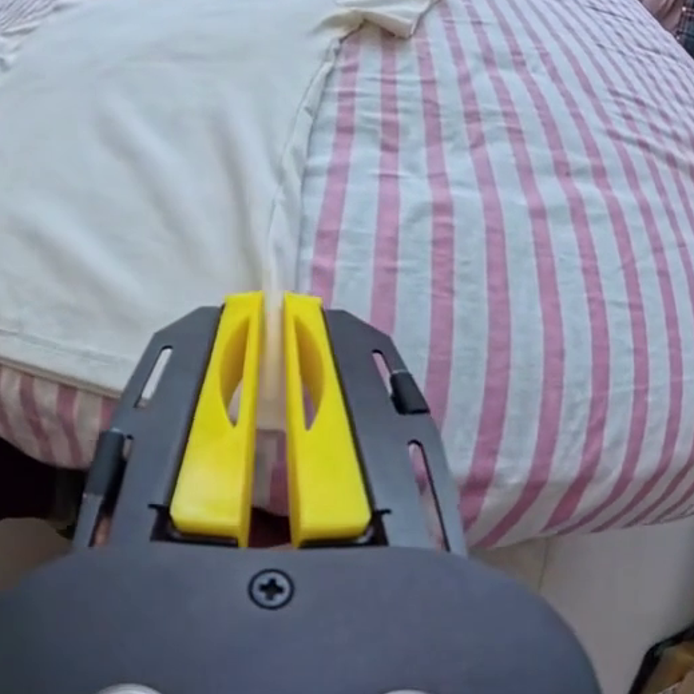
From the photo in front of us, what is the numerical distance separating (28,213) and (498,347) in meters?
0.431

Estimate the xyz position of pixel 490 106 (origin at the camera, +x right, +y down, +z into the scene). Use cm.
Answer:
(16.6, -24.9, 34.1)

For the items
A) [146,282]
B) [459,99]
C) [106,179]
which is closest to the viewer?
[146,282]

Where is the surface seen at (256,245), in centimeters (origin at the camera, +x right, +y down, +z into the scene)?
(-6.5, -7.4, 25.9)

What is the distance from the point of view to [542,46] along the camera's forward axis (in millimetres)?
392

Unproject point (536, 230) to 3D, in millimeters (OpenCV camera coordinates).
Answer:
(164, -92, 292)

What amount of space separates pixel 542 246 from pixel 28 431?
18.39 inches

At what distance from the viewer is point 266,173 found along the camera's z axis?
0.283 metres

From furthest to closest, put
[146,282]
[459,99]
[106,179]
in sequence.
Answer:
[459,99] > [106,179] > [146,282]

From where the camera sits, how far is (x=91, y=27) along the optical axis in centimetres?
36.9

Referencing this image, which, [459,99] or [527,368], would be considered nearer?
[527,368]

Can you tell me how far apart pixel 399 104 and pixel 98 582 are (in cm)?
41.7

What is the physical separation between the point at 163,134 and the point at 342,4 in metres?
0.332

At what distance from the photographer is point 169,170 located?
28.3 centimetres

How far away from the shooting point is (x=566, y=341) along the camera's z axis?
0.264 meters

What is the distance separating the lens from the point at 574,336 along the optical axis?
0.265 meters

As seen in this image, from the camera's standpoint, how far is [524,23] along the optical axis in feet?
1.360

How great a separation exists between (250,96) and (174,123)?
0.275 feet

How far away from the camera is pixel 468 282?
273 millimetres

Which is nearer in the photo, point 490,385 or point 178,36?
point 490,385

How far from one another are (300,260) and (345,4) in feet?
1.389

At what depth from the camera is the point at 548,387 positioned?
0.256 meters

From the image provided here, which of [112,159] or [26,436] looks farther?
[112,159]
